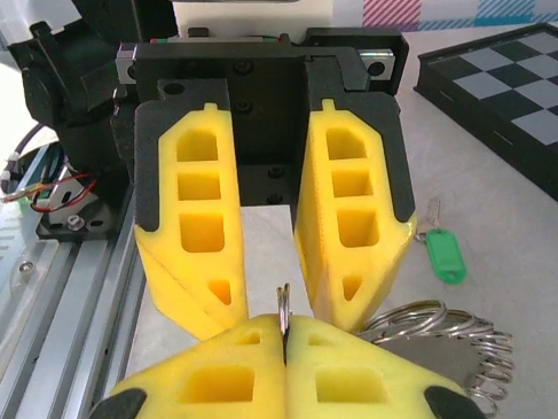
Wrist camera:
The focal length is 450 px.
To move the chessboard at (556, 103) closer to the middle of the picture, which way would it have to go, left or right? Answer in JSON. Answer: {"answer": "left"}
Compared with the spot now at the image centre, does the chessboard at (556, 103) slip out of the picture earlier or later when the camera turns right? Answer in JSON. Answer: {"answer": "later"}
